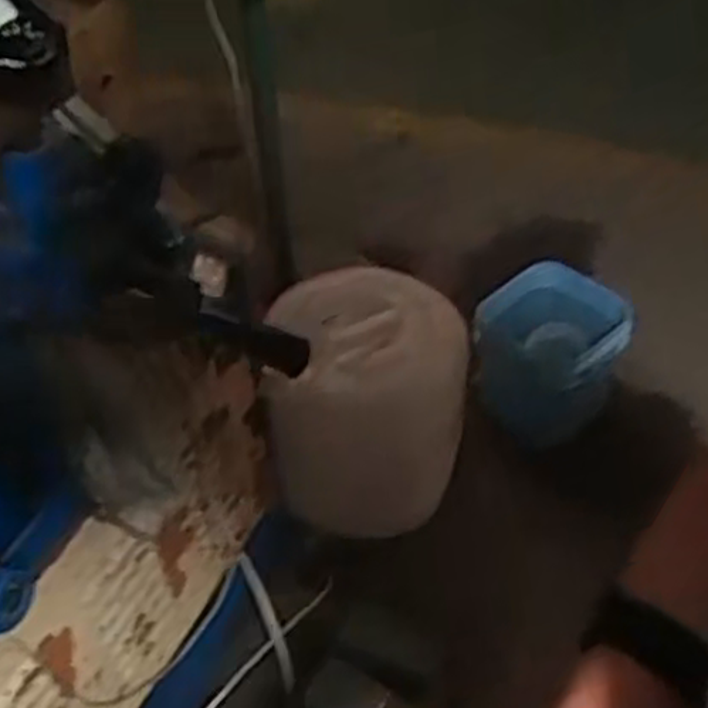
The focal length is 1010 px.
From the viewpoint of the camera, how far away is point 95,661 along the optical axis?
1013 mm

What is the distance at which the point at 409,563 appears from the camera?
158.2 centimetres

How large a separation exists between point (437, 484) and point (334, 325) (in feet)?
1.007

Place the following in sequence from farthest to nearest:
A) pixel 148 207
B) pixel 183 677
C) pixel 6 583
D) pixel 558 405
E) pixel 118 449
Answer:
1. pixel 558 405
2. pixel 183 677
3. pixel 118 449
4. pixel 6 583
5. pixel 148 207

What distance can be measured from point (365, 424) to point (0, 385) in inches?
27.71

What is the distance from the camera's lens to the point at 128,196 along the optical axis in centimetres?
63.8

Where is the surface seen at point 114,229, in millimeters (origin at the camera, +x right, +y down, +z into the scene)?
(-158, -82, 668)

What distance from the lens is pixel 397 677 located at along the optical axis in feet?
4.419

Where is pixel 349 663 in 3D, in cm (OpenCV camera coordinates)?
(-0.6, 40.1, 129.1)

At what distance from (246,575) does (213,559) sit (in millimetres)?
52

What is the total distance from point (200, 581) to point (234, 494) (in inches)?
4.30

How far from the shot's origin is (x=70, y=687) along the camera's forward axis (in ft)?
3.196

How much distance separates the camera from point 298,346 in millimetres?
639

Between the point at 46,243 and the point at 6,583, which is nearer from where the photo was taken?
the point at 46,243

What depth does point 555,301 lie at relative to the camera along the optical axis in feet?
5.660

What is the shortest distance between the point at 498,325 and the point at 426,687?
2.029 ft

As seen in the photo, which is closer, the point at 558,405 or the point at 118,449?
the point at 118,449

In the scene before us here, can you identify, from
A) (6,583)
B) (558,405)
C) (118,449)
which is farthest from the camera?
(558,405)

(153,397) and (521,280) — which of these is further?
(521,280)

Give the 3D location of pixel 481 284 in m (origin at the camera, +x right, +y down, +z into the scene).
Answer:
(0.284, -0.153, 2.247)

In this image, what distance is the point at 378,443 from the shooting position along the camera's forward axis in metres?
1.505

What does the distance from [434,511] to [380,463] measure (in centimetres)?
14.4

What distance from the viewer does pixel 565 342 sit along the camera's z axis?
1653mm
